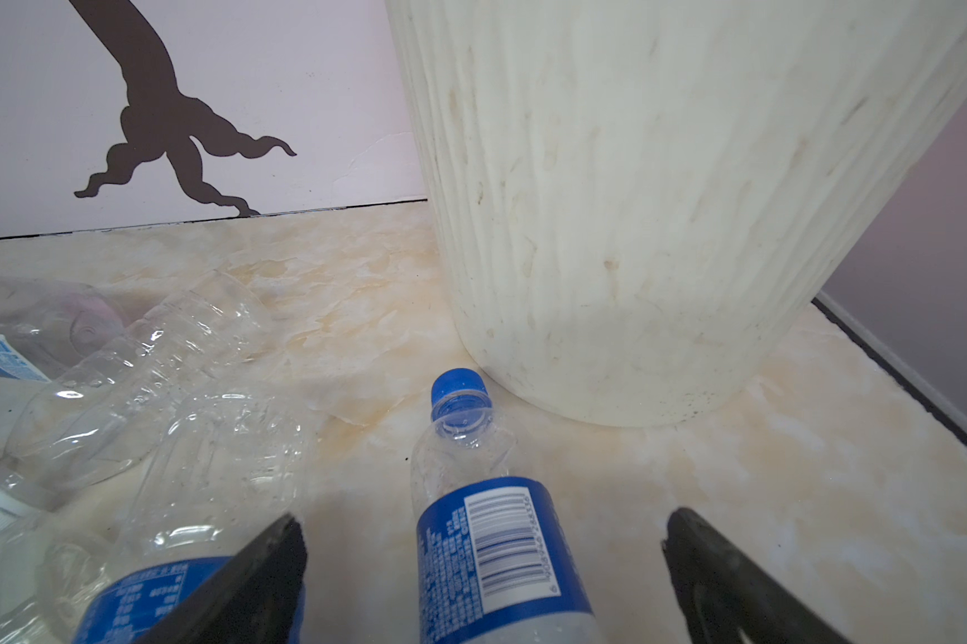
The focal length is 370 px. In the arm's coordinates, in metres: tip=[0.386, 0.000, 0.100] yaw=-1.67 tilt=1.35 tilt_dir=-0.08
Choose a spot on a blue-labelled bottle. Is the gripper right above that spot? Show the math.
Blue-labelled bottle: at (502, 556)
Going straight down, the gripper lands at: (494, 588)
Gap right in the image ≈ 0.003 m
Gap up in the image ≈ 0.008 m
Image right, in the arm's axes = (cos(yaw), sin(yaw)) = (cos(-1.67), sin(-1.67)) = (-0.099, -0.995)
Image up, in the arm's axes = (-sin(yaw), cos(yaw)) = (0.995, -0.099)
Move = gap right * image right + gap up * image up = 0.003 * (-0.099, -0.995) + 0.008 * (0.995, -0.099) = (0.008, -0.004) m
Goal = tip + move = (0.386, 0.000) + (0.008, -0.004) = (0.394, -0.004) m
Distance to move = sqrt(0.008^2 + (-0.004)^2) = 0.009 m
Lined up (within 0.02 m)? 0.009 < 0.02, so yes
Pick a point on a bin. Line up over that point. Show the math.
Bin: at (630, 202)
Going straight down, the gripper lands at: (494, 588)
Gap right in the image ≈ 0.049 m
Gap up in the image ≈ 0.078 m
Image right, in the arm's axes = (cos(yaw), sin(yaw)) = (cos(-1.67), sin(-1.67)) = (-0.099, -0.995)
Image up, in the arm's axes = (-sin(yaw), cos(yaw)) = (0.995, -0.099)
Move = gap right * image right + gap up * image up = 0.049 * (-0.099, -0.995) + 0.078 * (0.995, -0.099) = (0.073, -0.056) m
Goal = tip + move = (0.386, 0.000) + (0.073, -0.056) = (0.459, -0.056) m
Distance to move = sqrt(0.073^2 + (-0.056)^2) = 0.092 m
Lined up to begin with (within 0.02 m)? 0.092 >= 0.02, so no
